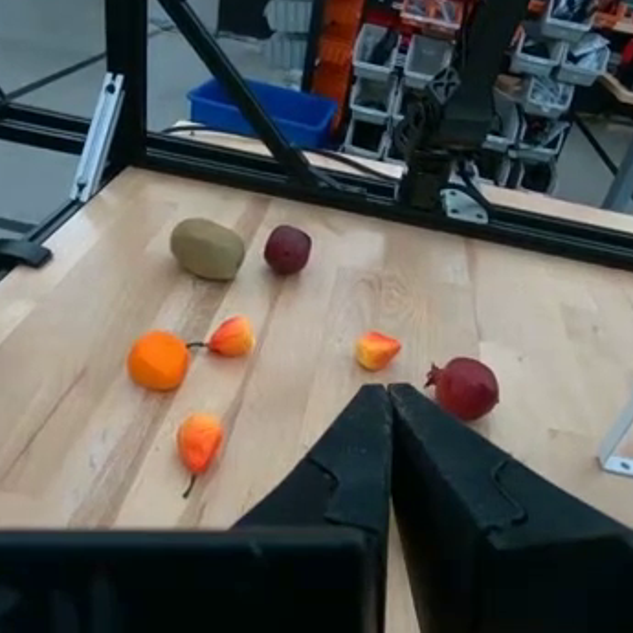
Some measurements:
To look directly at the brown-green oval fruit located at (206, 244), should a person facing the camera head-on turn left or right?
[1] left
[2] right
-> [2]
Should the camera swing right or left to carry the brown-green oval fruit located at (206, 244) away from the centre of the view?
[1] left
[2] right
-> [2]
